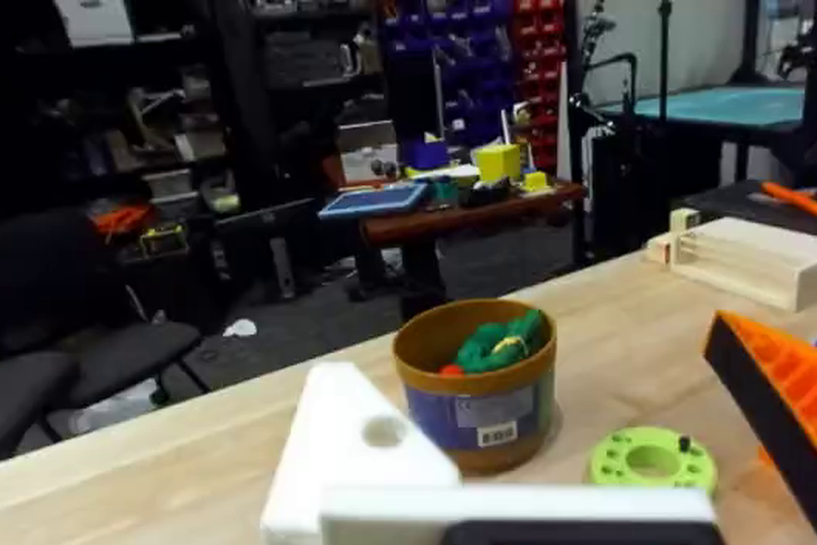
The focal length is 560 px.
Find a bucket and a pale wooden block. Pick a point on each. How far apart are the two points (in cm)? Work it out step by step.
Bucket: at (480, 418), depth ~ 42.6 cm
Pale wooden block: at (758, 254), depth ~ 68.5 cm
Gap across the image ~ 37.7 cm
Depth gap = 68.5 - 42.6 = 25.9 cm
Distance = sqrt(gap across the image**2 + depth gap**2) = sqrt(37.7**2 + 25.9**2) = 45.7 cm
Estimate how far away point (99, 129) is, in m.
3.43
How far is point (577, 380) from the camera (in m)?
0.57
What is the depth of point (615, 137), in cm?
231.9
